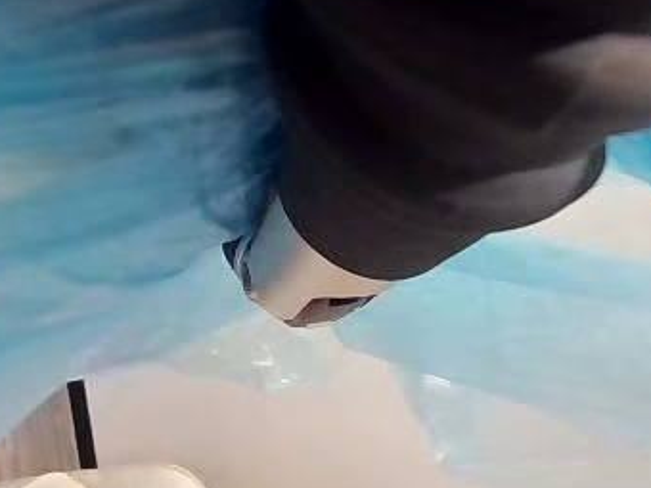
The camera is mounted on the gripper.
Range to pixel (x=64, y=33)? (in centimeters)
10 centimeters or so.

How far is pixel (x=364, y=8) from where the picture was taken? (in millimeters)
77 millimeters, roughly.

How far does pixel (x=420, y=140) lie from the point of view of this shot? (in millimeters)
It's roughly 97 millimeters from the lens.

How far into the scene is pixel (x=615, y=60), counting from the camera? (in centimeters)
Looks like 8 centimeters.

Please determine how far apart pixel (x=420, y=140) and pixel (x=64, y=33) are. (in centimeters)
I'd say 6 centimeters.

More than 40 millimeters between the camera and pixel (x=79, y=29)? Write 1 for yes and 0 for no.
1

